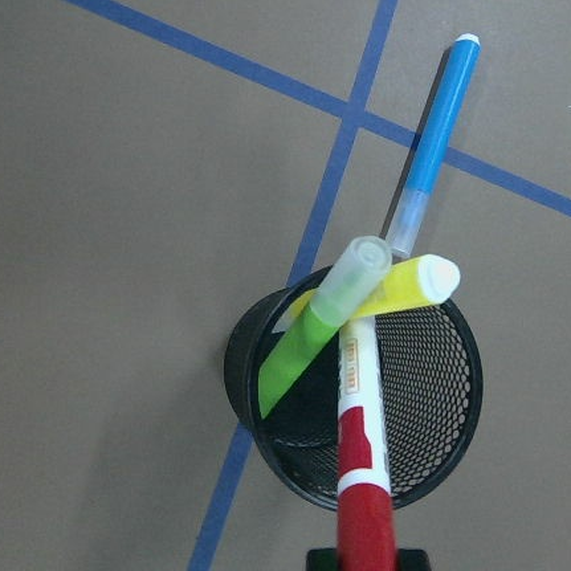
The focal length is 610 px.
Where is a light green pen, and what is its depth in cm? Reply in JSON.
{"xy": [364, 262], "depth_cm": 20.6}
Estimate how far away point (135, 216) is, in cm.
30.2
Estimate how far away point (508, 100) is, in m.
0.36
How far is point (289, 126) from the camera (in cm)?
32.7
